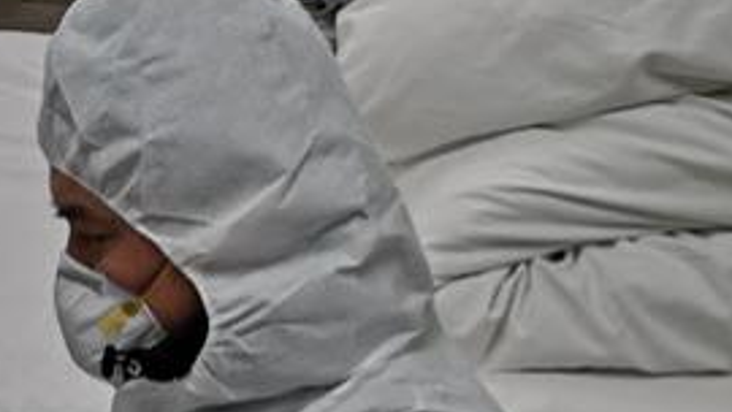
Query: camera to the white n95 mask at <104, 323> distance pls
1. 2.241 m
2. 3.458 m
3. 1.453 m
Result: 1
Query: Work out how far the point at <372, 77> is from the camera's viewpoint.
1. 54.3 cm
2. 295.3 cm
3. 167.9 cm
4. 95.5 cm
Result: 2
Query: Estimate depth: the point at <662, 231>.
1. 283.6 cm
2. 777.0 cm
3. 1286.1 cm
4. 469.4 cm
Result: 1
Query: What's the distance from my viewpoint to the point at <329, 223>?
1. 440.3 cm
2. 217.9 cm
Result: 2
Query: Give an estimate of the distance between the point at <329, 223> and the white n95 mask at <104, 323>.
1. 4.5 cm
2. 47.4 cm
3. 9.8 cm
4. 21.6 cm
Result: 4
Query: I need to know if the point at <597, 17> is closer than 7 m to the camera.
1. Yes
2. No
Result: 1
